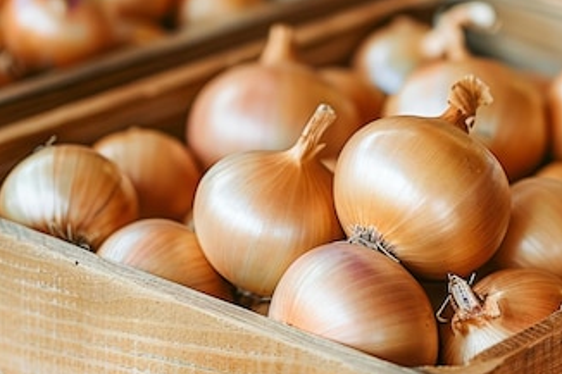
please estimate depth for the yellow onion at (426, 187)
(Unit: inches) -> Approximately 42.5 inches.
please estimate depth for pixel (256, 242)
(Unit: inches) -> Approximately 43.4 inches.
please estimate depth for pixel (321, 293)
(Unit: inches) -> Approximately 41.1 inches.
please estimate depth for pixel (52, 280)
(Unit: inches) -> Approximately 43.4 inches.
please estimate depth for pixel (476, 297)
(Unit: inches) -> Approximately 41.9 inches.
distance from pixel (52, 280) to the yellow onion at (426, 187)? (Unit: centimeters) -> Approximately 17.8 centimeters.
